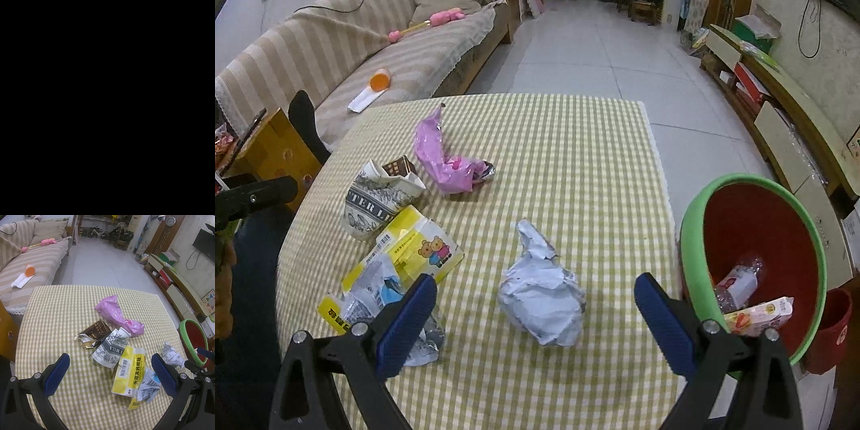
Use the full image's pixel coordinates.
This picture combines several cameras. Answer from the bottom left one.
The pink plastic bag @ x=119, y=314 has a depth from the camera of 25.8 cm.
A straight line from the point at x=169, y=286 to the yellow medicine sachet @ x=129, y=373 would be 154.2 cm long.
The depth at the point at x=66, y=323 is 24.6 cm.
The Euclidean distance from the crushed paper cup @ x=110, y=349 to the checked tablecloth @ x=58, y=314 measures 17.8 cm.
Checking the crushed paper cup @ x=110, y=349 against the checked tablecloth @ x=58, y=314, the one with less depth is the crushed paper cup.
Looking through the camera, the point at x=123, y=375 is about 18.4 cm away.
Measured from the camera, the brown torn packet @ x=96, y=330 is 23.5 cm away.
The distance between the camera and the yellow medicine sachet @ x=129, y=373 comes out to 18.7 cm.
